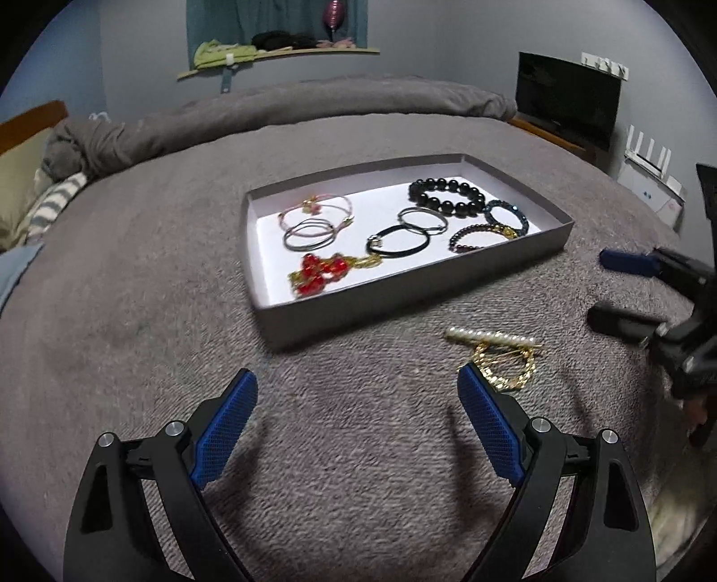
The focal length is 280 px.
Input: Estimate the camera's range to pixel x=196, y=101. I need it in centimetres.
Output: The camera sees pixel x=196, y=101 at a depth of 88.4 centimetres.
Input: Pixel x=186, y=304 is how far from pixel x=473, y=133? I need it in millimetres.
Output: Pixel x=473, y=133 and pixel x=186, y=304 sit about 718 millimetres from each other.
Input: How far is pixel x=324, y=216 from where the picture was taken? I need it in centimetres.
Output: From the viewpoint of this photo, pixel x=324, y=216 is 27.4 centimetres away.
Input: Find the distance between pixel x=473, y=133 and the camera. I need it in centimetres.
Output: Along the camera's viewing axis, pixel x=473, y=133 is 57.6 centimetres out.
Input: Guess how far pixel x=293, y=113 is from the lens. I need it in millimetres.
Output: Along the camera's viewing axis, pixel x=293, y=113 is 640 millimetres out.
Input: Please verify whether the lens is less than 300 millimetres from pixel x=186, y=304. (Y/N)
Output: Y.
